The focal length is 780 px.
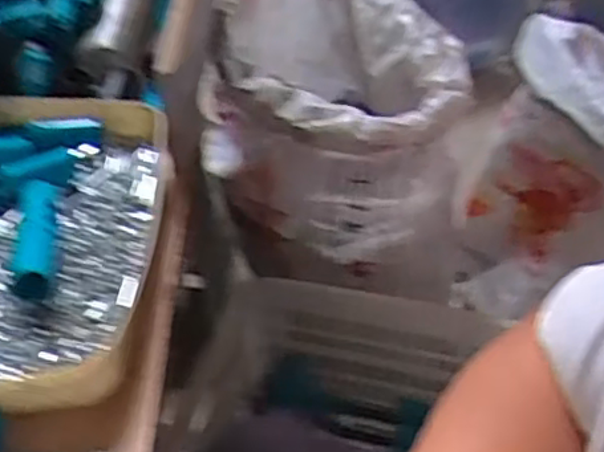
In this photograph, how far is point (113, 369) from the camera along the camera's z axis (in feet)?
1.720

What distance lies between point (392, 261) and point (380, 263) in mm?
19

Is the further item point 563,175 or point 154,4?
point 563,175

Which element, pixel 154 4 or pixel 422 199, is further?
pixel 422 199

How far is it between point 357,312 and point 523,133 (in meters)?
0.323

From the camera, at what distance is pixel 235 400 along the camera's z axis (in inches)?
44.05

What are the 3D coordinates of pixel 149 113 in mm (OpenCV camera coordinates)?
(-147, -109, 741)

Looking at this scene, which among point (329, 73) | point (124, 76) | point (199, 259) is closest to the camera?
point (124, 76)

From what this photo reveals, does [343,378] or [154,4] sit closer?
[154,4]

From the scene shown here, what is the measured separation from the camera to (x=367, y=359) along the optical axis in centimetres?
109.0

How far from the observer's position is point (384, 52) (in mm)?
1074

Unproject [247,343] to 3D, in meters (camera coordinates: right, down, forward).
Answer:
(-0.076, 0.164, 1.085)

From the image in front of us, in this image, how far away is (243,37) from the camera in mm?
1245

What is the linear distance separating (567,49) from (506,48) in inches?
44.70

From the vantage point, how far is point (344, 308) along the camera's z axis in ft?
3.399

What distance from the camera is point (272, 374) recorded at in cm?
119.5

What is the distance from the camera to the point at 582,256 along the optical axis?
106.9 centimetres

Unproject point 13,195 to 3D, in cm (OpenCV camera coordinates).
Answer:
(-25.5, -2.7, 67.8)

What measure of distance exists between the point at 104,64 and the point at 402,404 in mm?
625

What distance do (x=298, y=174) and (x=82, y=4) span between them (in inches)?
13.90

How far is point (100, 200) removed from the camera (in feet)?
2.185

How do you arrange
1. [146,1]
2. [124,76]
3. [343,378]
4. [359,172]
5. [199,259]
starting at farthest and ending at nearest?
[199,259] > [343,378] > [359,172] > [146,1] > [124,76]

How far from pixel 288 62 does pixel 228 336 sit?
1.837ft
